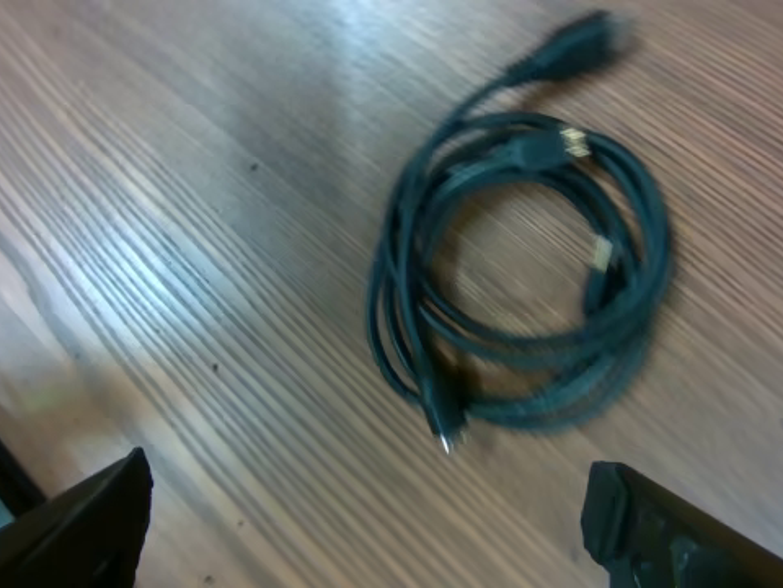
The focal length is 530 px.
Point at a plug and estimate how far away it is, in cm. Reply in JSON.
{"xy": [584, 46], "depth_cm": 21.0}
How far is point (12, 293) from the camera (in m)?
0.348
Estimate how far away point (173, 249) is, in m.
0.300
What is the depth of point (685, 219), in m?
0.214
